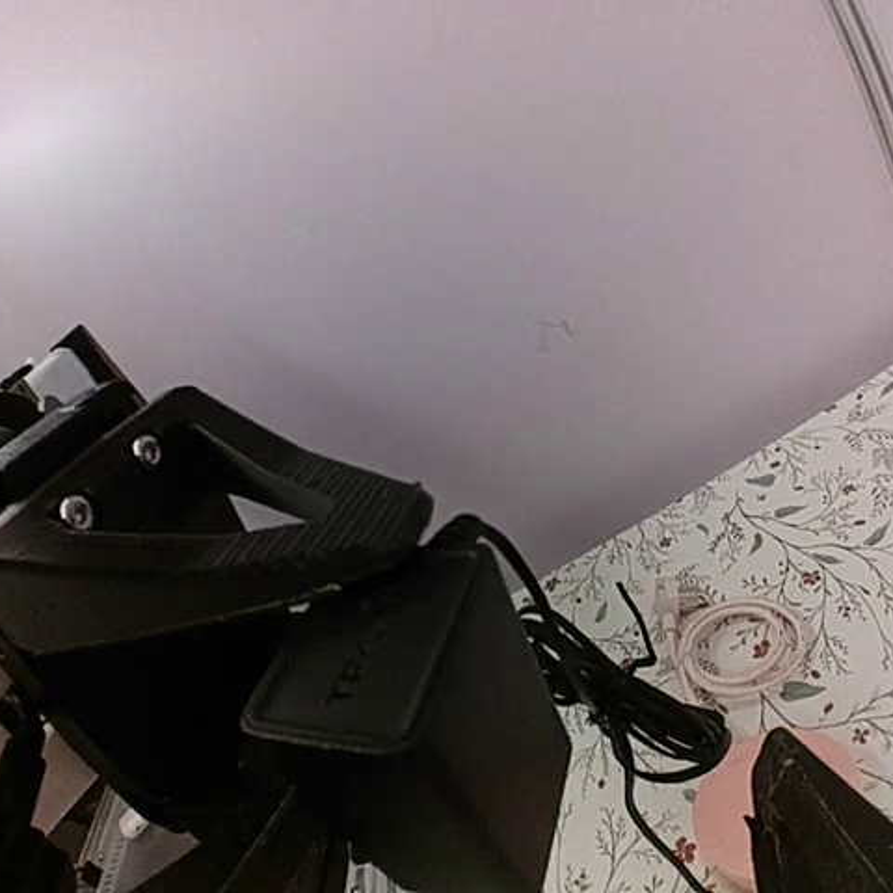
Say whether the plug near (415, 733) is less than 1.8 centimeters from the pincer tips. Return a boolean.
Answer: false
